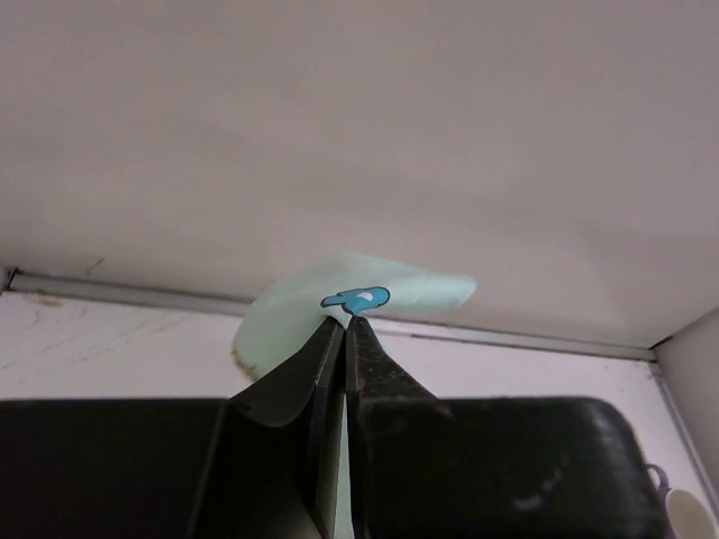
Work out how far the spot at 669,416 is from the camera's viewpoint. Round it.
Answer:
81 cm
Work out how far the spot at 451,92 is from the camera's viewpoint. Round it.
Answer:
40 cm
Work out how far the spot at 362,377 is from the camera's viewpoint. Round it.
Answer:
9 cm
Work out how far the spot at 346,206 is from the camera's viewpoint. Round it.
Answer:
52 cm
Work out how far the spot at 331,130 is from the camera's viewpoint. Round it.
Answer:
43 cm
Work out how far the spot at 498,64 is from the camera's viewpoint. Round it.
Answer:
38 cm
